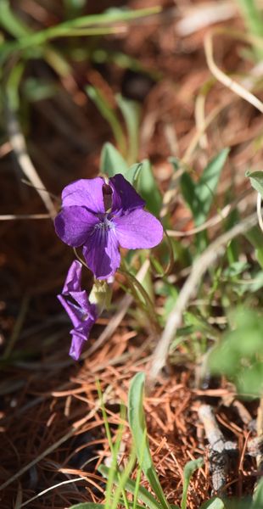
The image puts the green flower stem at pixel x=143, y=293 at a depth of 232 millimetres.
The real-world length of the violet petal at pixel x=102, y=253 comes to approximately 12 millimetres.
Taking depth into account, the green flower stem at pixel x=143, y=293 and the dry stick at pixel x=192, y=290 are 22 millimetres apart.
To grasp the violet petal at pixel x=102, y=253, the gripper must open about 8 millimetres.
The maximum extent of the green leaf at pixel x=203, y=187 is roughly 22 millimetres.
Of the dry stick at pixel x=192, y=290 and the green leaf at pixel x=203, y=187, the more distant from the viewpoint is the green leaf.
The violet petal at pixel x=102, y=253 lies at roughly 216 millimetres from the camera.
